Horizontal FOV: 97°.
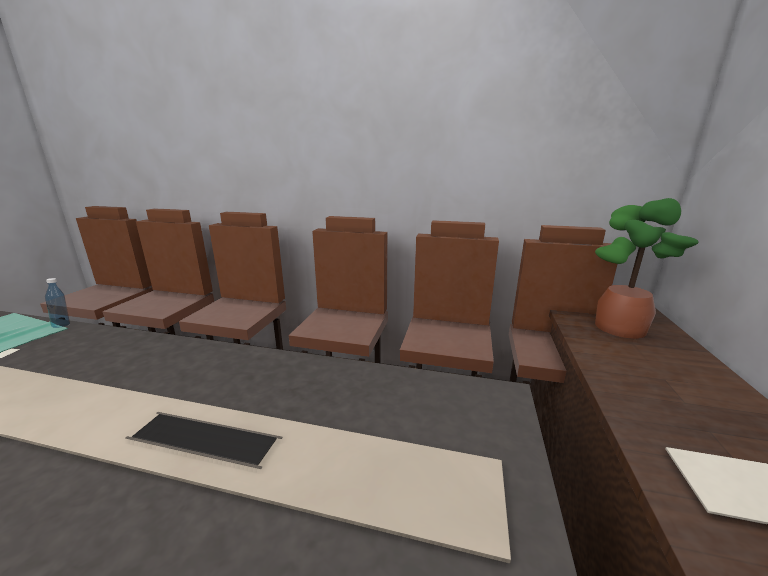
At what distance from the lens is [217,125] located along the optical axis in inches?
94.40

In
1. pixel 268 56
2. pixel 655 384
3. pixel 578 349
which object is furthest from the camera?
pixel 268 56

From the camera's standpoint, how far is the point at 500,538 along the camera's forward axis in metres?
0.75

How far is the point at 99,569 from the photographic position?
70.2 cm

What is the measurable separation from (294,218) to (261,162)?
44.0 centimetres

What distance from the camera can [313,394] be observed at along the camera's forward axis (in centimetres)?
122.5

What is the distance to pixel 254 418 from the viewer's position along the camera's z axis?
109.3 cm

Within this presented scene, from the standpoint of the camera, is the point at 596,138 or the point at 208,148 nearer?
the point at 596,138

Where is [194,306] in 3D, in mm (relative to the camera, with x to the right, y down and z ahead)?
(-1331, 130, 2406)

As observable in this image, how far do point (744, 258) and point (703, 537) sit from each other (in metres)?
1.25

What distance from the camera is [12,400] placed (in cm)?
117.0

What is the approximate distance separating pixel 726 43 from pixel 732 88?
0.25 m

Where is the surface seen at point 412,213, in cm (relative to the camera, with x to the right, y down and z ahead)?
(19.0, -49.7, 228.6)

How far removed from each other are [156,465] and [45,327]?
4.392 feet

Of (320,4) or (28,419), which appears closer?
(28,419)

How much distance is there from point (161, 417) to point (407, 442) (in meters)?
0.78

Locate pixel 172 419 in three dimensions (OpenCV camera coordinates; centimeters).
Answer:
(-66.6, 41.4, 107.9)

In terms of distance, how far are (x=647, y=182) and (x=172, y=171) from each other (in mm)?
3175

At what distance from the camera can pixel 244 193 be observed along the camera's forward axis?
8.294ft

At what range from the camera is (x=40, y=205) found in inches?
111.82

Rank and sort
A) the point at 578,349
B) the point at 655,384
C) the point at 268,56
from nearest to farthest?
1. the point at 655,384
2. the point at 578,349
3. the point at 268,56

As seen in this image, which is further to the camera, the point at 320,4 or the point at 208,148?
the point at 208,148

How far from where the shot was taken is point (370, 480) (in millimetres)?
883
